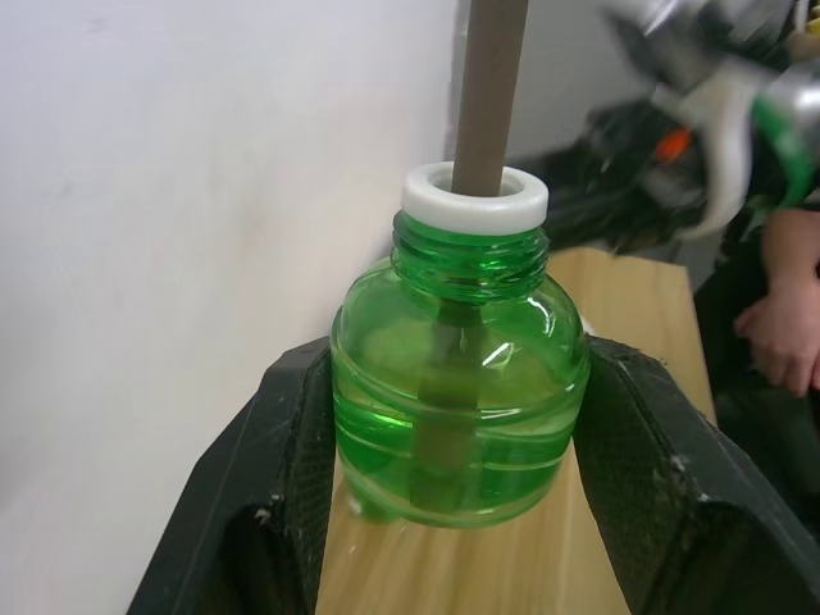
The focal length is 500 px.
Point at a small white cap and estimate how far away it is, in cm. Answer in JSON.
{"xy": [514, 212], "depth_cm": 6.8}
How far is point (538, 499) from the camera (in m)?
0.087
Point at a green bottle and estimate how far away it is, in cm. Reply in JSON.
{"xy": [459, 346], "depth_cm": 7.3}
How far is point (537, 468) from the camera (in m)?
0.081
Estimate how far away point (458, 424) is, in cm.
7.4
